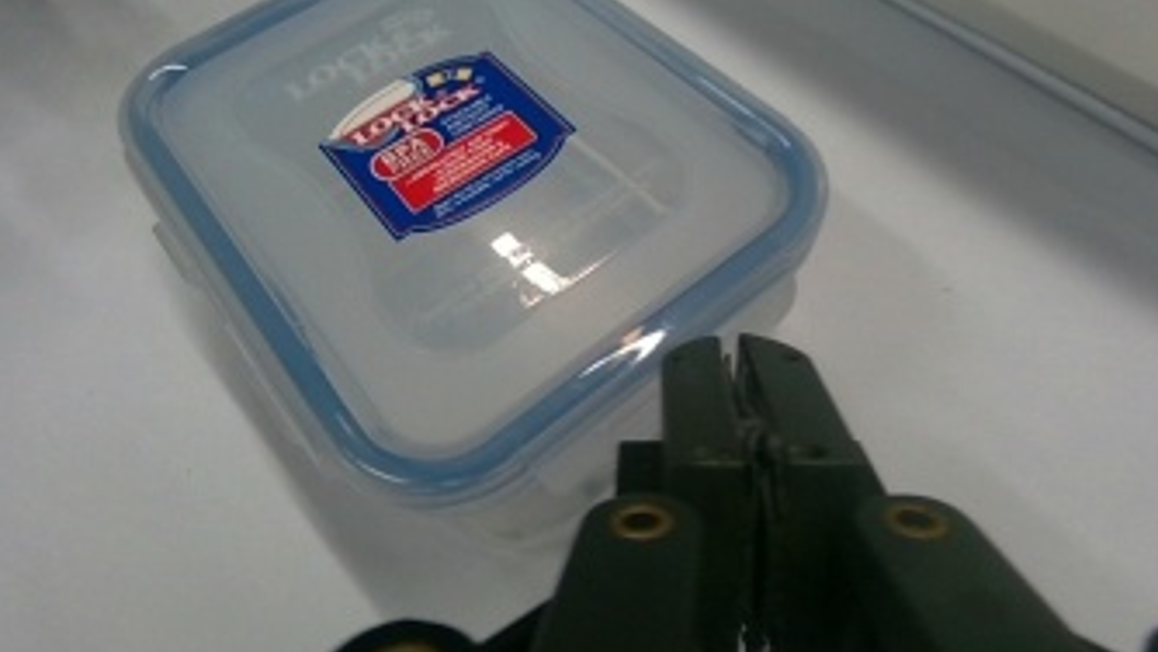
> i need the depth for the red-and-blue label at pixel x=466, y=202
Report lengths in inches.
~5.0 in.
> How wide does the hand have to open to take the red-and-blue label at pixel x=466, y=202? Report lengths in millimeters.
~35 mm.
